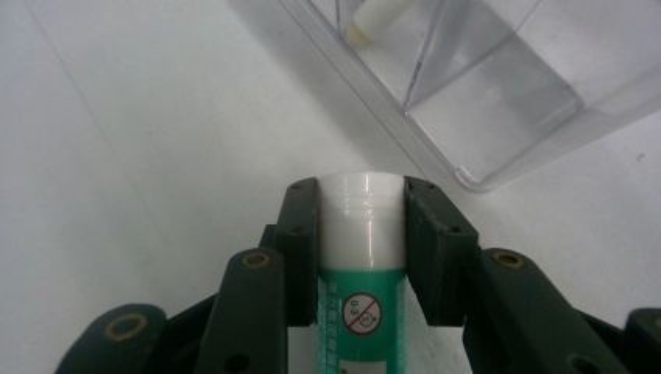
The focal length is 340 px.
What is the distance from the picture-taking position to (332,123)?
130 mm

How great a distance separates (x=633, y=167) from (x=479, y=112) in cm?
5.7

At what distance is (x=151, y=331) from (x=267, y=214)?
7.2 centimetres

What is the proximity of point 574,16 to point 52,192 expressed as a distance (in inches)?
8.55

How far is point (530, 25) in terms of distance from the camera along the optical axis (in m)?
0.134

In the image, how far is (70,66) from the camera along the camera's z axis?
14.1 cm

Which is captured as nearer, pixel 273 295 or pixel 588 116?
pixel 273 295

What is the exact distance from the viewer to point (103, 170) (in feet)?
0.430

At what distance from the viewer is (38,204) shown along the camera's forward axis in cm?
13.0

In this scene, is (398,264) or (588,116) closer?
(398,264)

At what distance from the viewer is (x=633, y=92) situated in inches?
5.00

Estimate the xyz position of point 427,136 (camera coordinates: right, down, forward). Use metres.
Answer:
(0.037, -0.019, 0.127)

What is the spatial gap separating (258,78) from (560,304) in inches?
4.80

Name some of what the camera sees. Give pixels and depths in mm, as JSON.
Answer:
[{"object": "glue stick", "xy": [362, 234], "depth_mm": 80}]

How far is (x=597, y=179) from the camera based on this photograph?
0.397 ft

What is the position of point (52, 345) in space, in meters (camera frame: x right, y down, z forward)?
(-0.098, 0.056, 0.119)

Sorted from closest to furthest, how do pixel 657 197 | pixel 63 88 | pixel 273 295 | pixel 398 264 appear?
1. pixel 273 295
2. pixel 398 264
3. pixel 657 197
4. pixel 63 88

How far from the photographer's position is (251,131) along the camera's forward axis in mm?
131
